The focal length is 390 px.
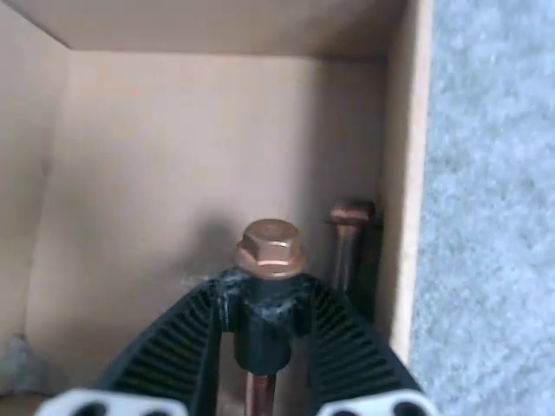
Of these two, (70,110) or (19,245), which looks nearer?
(19,245)

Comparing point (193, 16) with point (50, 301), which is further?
point (50, 301)

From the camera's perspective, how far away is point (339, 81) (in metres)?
0.16

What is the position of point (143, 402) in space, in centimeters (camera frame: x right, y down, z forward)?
(-2.6, 3.5, 7.1)

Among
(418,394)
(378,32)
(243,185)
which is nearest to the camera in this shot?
(418,394)

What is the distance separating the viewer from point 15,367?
154mm

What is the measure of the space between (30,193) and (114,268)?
44 millimetres

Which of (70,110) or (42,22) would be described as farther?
(70,110)

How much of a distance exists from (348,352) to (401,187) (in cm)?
4.5

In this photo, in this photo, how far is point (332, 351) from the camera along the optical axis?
0.09 m

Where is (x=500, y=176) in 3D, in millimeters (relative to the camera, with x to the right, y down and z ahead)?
(79, -12, 146)

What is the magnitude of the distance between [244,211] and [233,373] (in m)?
0.06

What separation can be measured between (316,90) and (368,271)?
0.252 ft

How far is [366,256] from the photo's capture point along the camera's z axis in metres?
0.14

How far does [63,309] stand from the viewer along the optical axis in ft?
0.55

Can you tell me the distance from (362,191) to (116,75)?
4.77 inches

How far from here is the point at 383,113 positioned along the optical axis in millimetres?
155

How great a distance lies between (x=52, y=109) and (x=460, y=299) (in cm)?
18.0

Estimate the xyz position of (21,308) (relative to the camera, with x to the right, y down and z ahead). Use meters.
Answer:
(-0.105, 0.039, 0.154)

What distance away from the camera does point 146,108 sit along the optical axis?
17.3cm

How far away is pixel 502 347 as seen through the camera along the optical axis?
0.14m

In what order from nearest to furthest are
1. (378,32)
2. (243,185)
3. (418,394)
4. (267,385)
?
(418,394), (267,385), (378,32), (243,185)

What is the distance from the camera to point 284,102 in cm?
16.3
